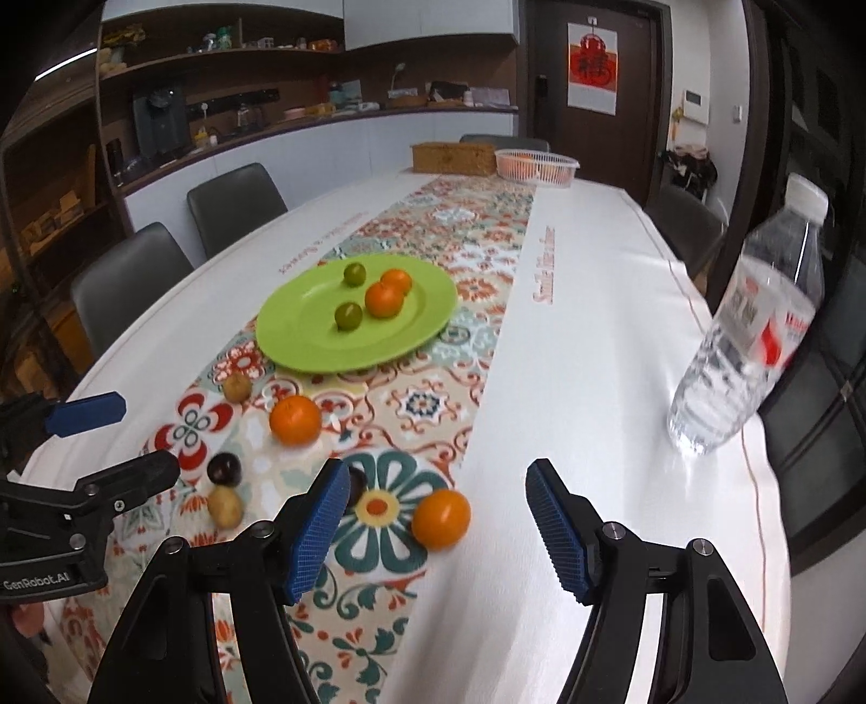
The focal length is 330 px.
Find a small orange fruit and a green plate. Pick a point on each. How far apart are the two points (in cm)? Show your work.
Small orange fruit: at (383, 299), depth: about 32.0 cm
Green plate: at (296, 328), depth: about 33.1 cm
Offset across the image: about 10.0 cm
Depth offset = 33.1 - 32.0 = 1.1 cm
Total distance = sqrt(offset across the image^2 + depth offset^2) = sqrt(10.0^2 + 1.1^2) = 10.1 cm
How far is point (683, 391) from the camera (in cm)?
20.9
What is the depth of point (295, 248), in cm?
52.1
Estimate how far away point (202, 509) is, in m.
0.189
